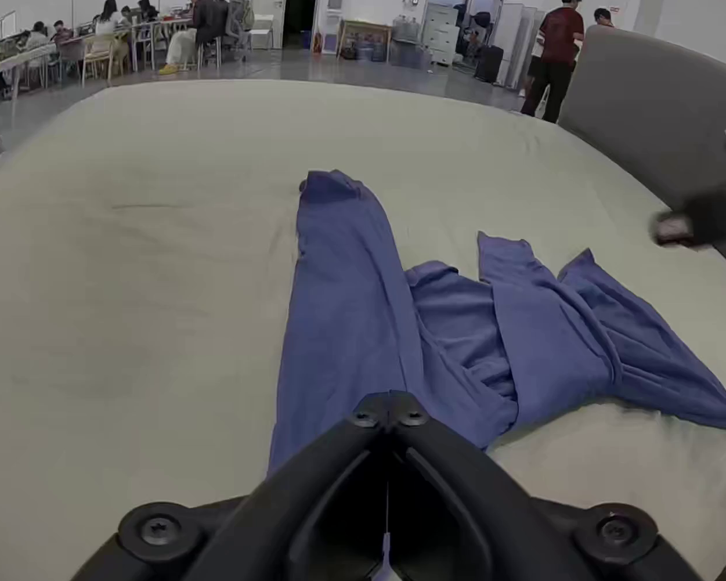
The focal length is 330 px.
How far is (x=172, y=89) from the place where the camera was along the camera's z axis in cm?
87.8

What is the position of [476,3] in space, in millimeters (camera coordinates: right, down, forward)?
(2356, -6043, 4908)

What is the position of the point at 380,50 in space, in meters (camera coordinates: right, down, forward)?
(0.267, -4.365, 4.956)

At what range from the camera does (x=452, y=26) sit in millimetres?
5417

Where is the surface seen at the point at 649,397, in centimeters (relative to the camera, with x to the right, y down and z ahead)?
(29.1, 12.3, 24.8)

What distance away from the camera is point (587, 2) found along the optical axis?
4326 mm

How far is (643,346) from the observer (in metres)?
0.28

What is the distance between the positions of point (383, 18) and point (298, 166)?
264.52 inches

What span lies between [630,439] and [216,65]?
5313 mm

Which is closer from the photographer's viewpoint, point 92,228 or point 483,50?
point 92,228

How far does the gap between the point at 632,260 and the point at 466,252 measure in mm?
346

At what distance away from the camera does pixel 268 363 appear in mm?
268

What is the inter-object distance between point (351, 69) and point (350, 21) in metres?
1.63

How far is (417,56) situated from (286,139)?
5.99m

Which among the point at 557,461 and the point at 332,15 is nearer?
the point at 557,461

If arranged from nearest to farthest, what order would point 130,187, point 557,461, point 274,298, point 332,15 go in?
point 557,461 < point 274,298 < point 130,187 < point 332,15

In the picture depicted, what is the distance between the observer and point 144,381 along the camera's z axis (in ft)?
0.77

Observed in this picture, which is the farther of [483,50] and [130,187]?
[483,50]

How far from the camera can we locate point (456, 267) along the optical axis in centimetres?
38.3

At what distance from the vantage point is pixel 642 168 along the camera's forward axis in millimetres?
791

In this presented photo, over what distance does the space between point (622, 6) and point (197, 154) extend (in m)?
8.82

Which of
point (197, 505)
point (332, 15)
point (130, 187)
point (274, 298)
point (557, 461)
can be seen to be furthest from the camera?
point (332, 15)

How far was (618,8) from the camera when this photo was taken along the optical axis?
3818 mm
